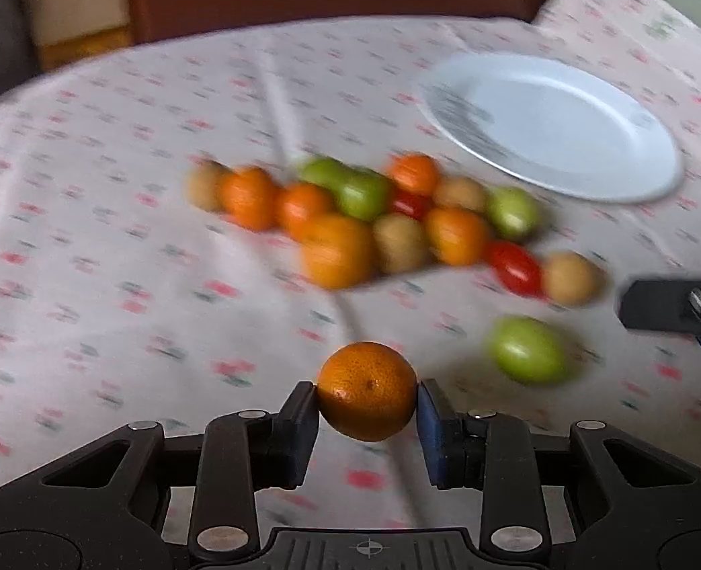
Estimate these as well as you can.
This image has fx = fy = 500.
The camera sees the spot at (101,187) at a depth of 283 millimetres.
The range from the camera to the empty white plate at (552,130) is 335 millimetres.
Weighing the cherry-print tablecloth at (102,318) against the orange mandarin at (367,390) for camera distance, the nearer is the orange mandarin.
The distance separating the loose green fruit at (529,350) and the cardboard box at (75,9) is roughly 586 millimetres.
